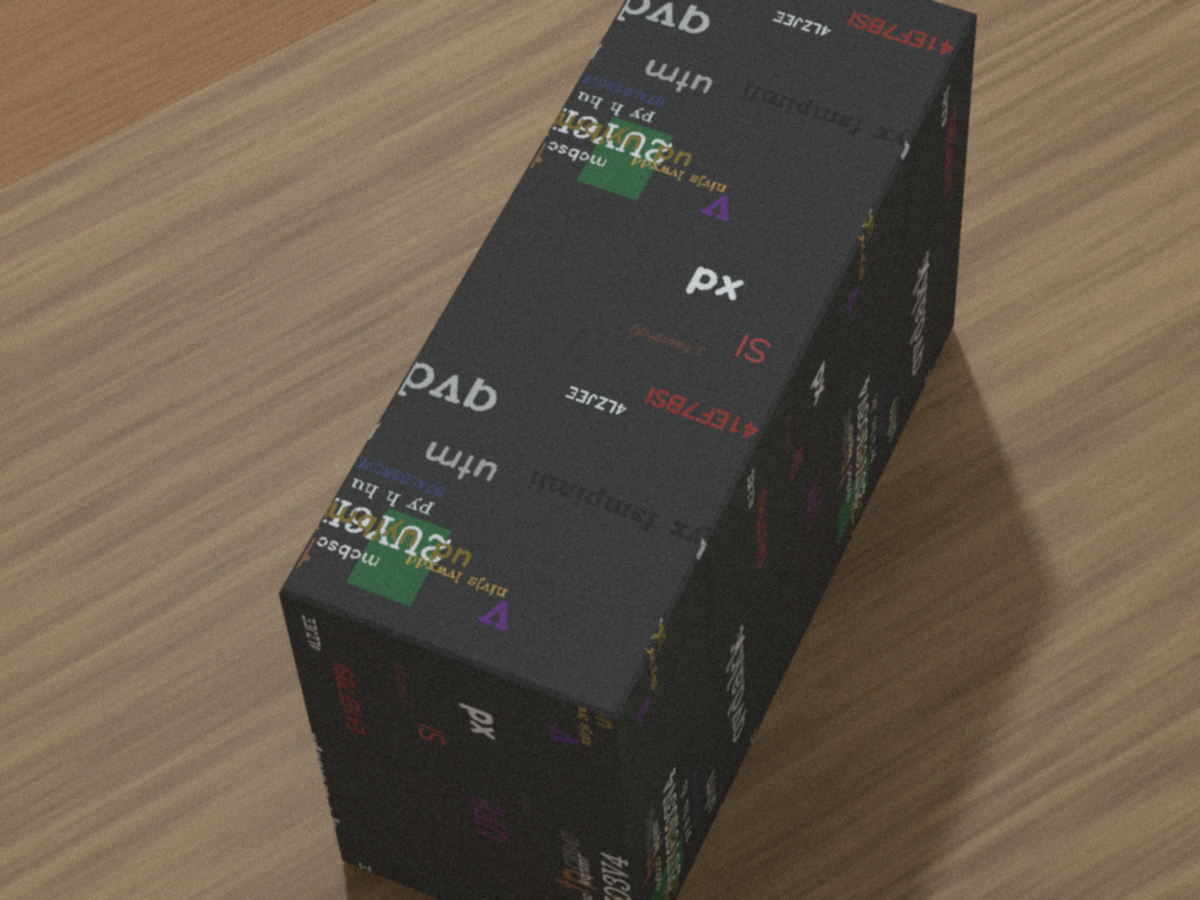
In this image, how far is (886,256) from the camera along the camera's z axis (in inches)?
23.79

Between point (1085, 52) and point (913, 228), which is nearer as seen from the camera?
point (913, 228)

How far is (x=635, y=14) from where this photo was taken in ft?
2.003

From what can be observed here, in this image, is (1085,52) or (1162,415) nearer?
(1162,415)

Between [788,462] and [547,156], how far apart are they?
0.069 meters

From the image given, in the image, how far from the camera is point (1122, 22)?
73.2 cm

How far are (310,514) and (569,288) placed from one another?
115 mm

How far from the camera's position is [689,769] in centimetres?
59.3

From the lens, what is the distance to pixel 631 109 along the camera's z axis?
23.55 inches

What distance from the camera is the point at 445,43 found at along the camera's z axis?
0.737 metres

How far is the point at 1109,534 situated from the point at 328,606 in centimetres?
18.5

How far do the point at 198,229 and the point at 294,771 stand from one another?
13.3 cm

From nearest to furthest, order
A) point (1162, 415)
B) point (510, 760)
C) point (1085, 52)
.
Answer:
point (510, 760) < point (1162, 415) < point (1085, 52)

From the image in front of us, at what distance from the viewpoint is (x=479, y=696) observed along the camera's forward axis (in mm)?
545

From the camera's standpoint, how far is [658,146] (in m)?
0.593

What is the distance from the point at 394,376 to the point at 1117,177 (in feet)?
0.520

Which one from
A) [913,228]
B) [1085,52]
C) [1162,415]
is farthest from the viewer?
[1085,52]

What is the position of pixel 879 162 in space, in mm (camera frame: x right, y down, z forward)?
(49, -50, 589)

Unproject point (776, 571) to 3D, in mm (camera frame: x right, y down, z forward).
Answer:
(32, 22, 606)

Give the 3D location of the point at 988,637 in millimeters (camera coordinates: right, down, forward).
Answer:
(75, 36, 648)

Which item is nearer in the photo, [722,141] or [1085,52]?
[722,141]

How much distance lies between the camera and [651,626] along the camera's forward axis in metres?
0.539

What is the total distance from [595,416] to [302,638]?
0.061 metres
